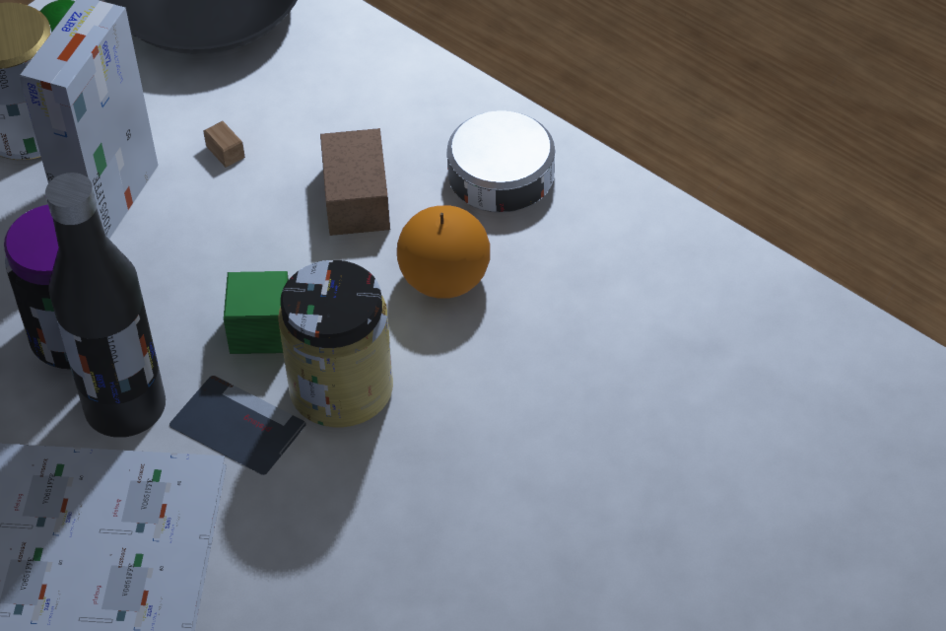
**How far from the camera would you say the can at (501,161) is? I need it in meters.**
1.55

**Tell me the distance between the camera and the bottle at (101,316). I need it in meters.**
1.33

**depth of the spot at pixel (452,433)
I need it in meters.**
1.43

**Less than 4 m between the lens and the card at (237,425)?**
yes

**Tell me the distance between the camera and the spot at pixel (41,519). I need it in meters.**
1.38

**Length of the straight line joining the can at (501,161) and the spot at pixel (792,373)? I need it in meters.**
0.28

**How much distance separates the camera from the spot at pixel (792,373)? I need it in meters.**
1.46

